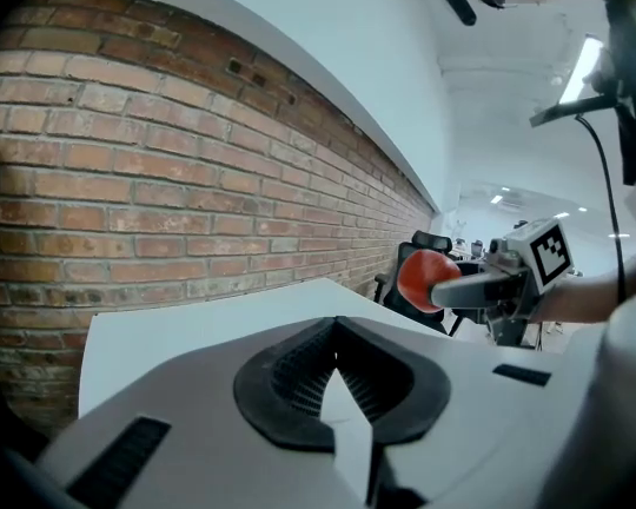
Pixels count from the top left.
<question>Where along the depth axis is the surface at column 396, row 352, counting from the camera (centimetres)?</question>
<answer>7.0 centimetres.</answer>
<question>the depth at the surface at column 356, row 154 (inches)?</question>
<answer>27.5 inches.</answer>
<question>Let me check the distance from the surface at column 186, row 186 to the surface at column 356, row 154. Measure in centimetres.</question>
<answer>65.7 centimetres.</answer>
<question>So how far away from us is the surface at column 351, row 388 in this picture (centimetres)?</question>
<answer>9.4 centimetres.</answer>
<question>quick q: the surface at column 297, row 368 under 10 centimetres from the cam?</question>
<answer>Yes.</answer>
